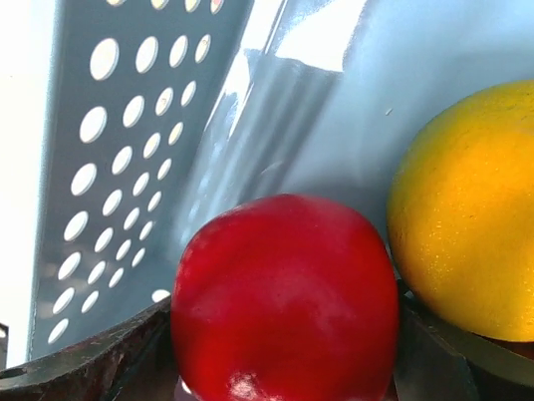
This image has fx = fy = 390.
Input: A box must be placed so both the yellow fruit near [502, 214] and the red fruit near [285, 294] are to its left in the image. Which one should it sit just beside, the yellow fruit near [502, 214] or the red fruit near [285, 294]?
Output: the yellow fruit
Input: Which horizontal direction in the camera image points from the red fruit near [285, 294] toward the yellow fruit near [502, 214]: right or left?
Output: right
